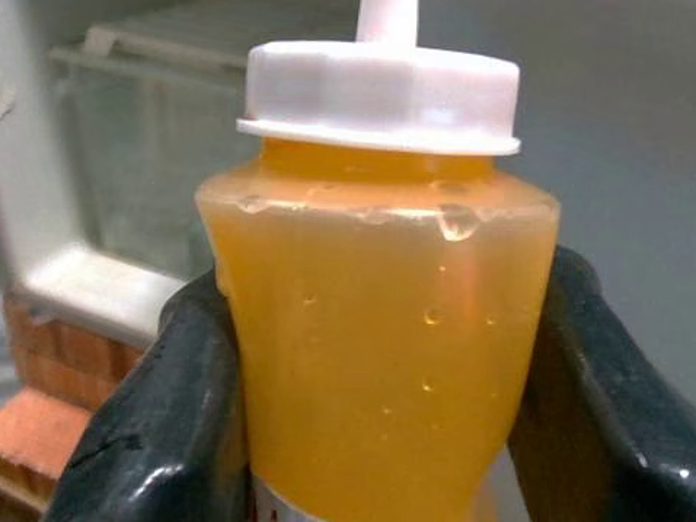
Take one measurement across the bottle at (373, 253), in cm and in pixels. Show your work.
Real size ≈ 4.0 cm
Edge pixels: (216, 253), (552, 253)
Size in pixels = 552 - 216 = 336 px
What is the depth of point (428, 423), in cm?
6.7
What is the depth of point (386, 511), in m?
0.071
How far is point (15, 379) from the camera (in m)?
0.827
